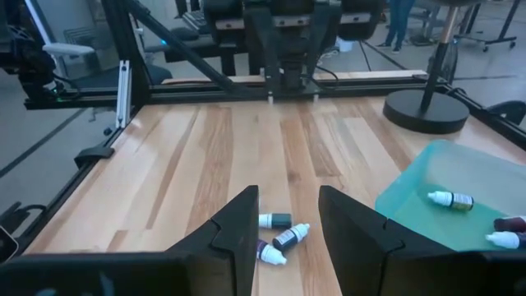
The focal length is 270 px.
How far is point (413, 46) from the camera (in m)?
3.958
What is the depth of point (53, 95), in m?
0.634
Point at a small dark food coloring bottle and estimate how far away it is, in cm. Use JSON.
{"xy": [276, 221], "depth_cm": 31.6}
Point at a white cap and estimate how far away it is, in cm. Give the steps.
Location: (271, 256)
Endpoints: (262, 250), (285, 262)
Size in the image = sqrt((285 - 262)**2 + (262 - 250)**2) = 26 px
Real size ~ 2.7 cm
Depth = focal length * real size / size in the image = 270 * 2.7 / 26 = 28.0 cm
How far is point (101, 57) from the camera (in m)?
1.829
